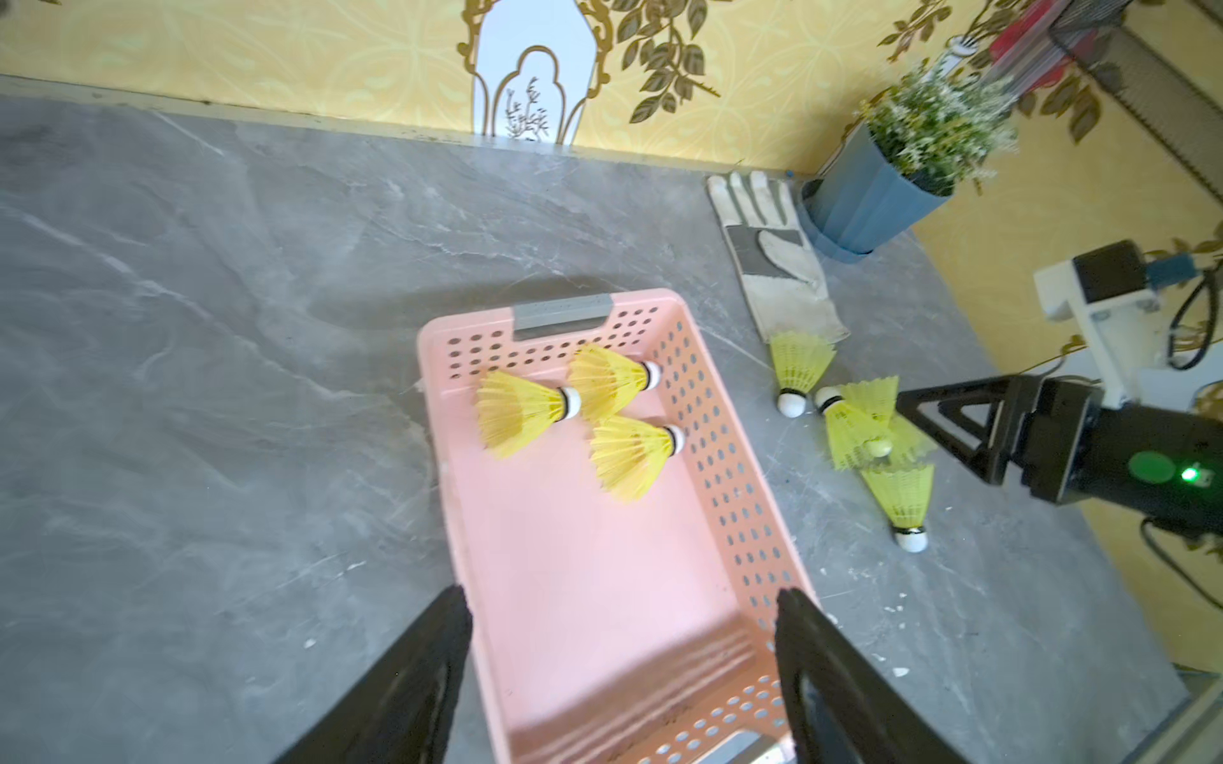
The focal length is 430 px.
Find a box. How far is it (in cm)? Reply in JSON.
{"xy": [728, 476], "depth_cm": 34.1}
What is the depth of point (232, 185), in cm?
36.3
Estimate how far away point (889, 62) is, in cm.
56.7
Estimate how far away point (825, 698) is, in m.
0.070
